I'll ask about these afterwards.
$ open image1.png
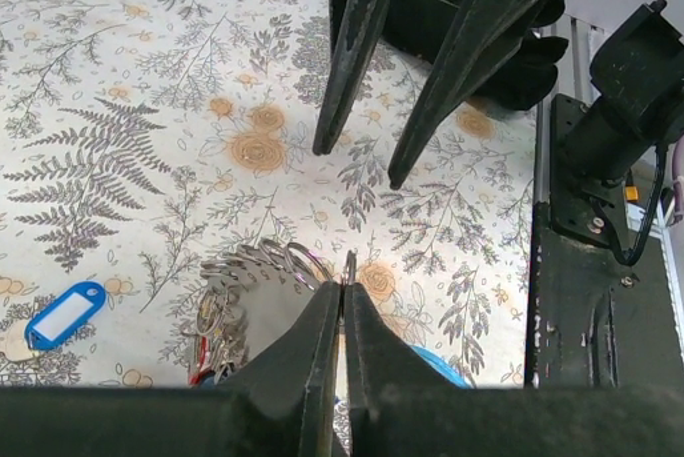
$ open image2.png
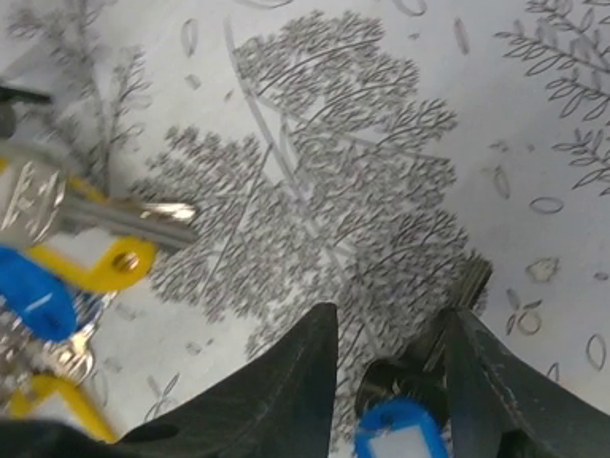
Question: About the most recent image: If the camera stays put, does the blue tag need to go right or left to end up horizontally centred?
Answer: left

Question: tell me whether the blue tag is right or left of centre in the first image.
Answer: left

